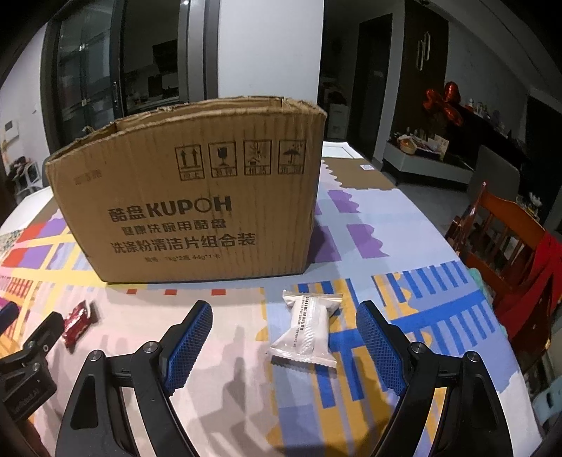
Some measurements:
- So how far away from us is the box located at 190,197 in this picture, in millimetres? Leave out the unit.
= 136
- Is the distance from the camera to point 429,206 greater than the distance to the white snack located at 306,329? Return a boolean.
= true
- What depth would a depth sensor at the camera report for point 203,382, in millimetres? Leave out the unit.
= 132
- how far away is point 299,414 from the camera in this shot
Use millimetres. Leave out the unit.
= 119
- At what distance from the camera does point 250,273 appear, in millimetres? Leave out the unit.
= 201
- Tell me if point 377,83 is nearer to the camera than 1000 mm. Return a boolean.
= false
- What's the as-the-crow-flies distance from the box located at 190,197 to point 377,83, in millimetres? Leave out the unit.
= 3027
- Find the depth of point 198,249. Use millimetres. Leave out the unit.
= 169
